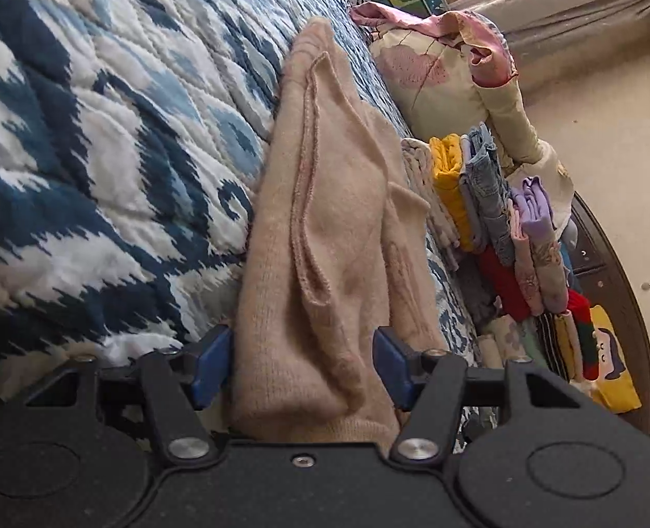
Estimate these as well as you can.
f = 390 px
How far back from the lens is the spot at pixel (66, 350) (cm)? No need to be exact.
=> 9 centimetres or so.
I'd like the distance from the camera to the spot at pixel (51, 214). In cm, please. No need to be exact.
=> 9 centimetres or so.
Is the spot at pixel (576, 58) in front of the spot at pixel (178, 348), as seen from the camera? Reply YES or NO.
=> NO
